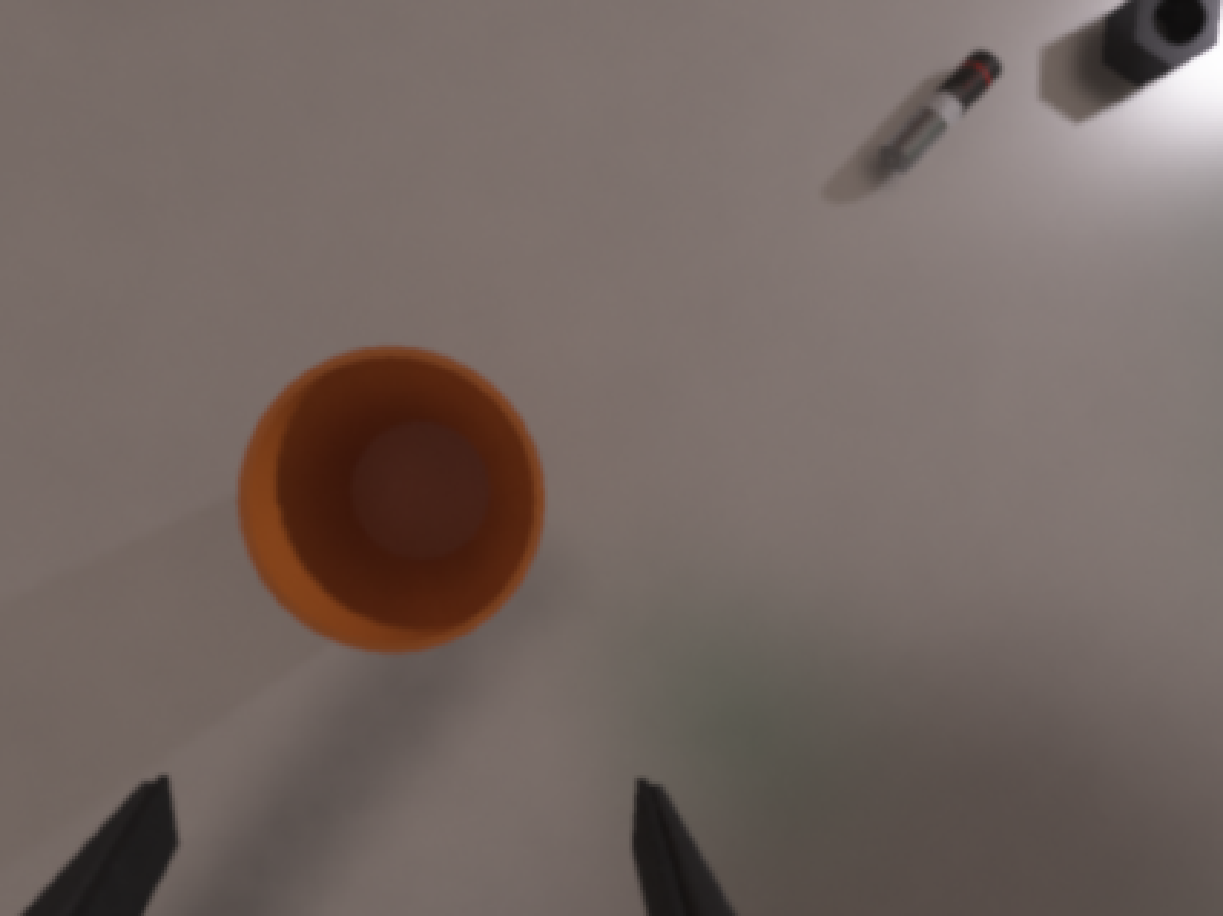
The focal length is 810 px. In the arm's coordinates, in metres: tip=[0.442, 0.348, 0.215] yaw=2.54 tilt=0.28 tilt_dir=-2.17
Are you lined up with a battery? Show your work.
Battery: at (940, 110)
Going straight down, the gripper lands at: (454, 611)
Error right in the picture ≈ 0.184 m
Error up in the picture ≈ 0.195 m
Picture right, in the arm's axes = (cos(yaw), sin(yaw)) = (cos(2.54), sin(2.54)) = (-0.824, 0.566)
Picture up, in the arm's axes = (-sin(yaw), cos(yaw)) = (-0.566, -0.824)
Move = error right × picture right + error up × picture up = 0.184 × (-0.824, 0.566) + 0.195 × (-0.566, -0.824) = (-0.262, -0.057) m
New position = tip + move = (0.442, 0.348) + (-0.262, -0.057) = (0.180, 0.291) m
Distance to move = √((-0.262)² + (-0.057)²) = 0.268 m
Lined up (within 0.02 m)? 0.268 ≥ 0.02, so no
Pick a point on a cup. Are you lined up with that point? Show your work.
Cup: at (391, 501)
Going straight down, the gripper lands at: (454, 611)
Error right in the picture ≈ -0.025 m
Error up in the picture ≈ 0.045 m
Picture right, in the arm's axes = (cos(yaw), sin(yaw)) = (cos(2.54), sin(2.54)) = (-0.824, 0.566)
Picture up, in the arm's axes = (-sin(yaw), cos(yaw)) = (-0.566, -0.824)
Move = error right × picture right + error up × picture up = -0.025 × (-0.824, 0.566) + 0.045 × (-0.566, -0.824) = (-0.005, -0.051) m
New position = tip + move = (0.442, 0.348) + (-0.005, -0.051) = (0.437, 0.297) m
Distance to move = √((-0.005)² + (-0.051)²) = 0.051 m
Lined up (within 0.02 m)? 0.051 ≥ 0.02, so no
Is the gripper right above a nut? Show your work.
Nut: at (1181, 21)
Going straight down, the gripper lands at: (454, 611)
Error right in the picture ≈ 0.280 m
Error up in the picture ≈ 0.233 m
Picture right, in the arm's axes = (cos(yaw), sin(yaw)) = (cos(2.54), sin(2.54)) = (-0.824, 0.566)
Picture up, in the arm's axes = (-sin(yaw), cos(yaw)) = (-0.566, -0.824)
Move = error right × picture right + error up × picture up = 0.280 × (-0.824, 0.566) + 0.233 × (-0.566, -0.824) = (-0.363, -0.034) m
New position = tip + move = (0.442, 0.348) + (-0.363, -0.034) = (0.079, 0.314) m
Distance to move = √((-0.363)² + (-0.034)²) = 0.365 m
Lined up (within 0.02 m)? 0.365 ≥ 0.02, so no
